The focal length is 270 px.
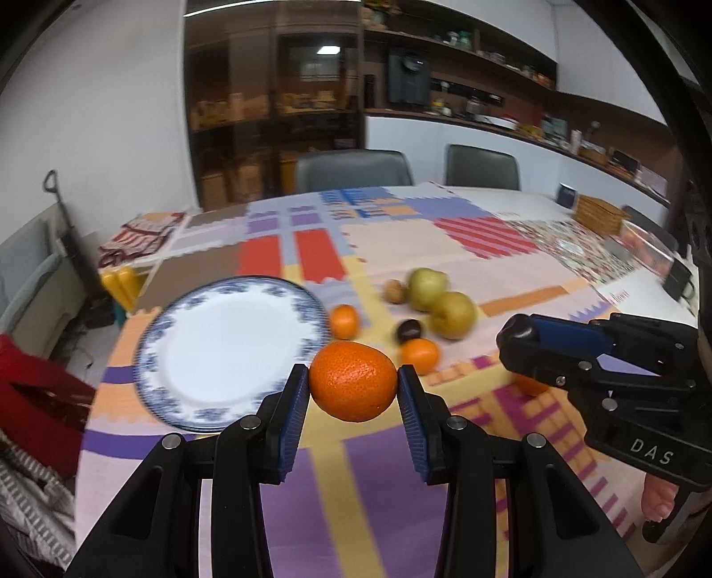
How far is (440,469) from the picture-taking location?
2.48 inches

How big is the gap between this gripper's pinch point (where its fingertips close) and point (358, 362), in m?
0.025

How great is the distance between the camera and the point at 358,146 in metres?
1.191

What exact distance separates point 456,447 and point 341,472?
13.3 cm

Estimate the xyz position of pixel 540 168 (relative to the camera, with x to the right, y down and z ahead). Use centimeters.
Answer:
(128.3, -91.7, 137.5)

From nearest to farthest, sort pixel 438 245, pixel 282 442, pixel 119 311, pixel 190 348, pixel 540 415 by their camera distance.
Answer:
pixel 282 442 → pixel 540 415 → pixel 190 348 → pixel 438 245 → pixel 119 311

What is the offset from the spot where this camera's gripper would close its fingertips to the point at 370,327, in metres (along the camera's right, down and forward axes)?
(0.019, -0.009, 0.155)

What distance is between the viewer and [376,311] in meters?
0.305

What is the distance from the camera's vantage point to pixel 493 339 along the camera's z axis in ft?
0.880

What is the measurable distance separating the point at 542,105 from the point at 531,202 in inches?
69.96

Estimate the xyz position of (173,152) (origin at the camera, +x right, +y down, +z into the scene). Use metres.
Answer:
(-1.023, -0.854, 1.135)

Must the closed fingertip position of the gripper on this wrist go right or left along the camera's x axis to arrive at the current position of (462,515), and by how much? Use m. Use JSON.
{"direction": "right", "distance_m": 0.024}

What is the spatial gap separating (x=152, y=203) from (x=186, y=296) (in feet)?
4.937

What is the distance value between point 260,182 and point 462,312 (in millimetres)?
1313

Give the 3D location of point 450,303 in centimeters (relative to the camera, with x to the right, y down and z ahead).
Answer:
(9.2, 0.0, 24.9)

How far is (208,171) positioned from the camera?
3.690 feet

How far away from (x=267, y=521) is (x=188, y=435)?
98 millimetres

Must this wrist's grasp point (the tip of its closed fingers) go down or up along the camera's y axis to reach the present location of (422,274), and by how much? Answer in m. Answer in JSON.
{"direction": "up", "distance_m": 0.064}

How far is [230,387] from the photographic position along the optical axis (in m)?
0.218

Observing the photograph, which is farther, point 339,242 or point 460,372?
point 339,242

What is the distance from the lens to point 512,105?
143.7 cm

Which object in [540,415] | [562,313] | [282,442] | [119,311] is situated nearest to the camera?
[282,442]

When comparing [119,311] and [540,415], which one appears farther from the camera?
[119,311]

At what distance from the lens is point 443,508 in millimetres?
141

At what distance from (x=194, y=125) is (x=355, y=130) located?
30.97 inches

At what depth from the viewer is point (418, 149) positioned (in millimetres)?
1163

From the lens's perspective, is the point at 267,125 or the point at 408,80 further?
the point at 408,80
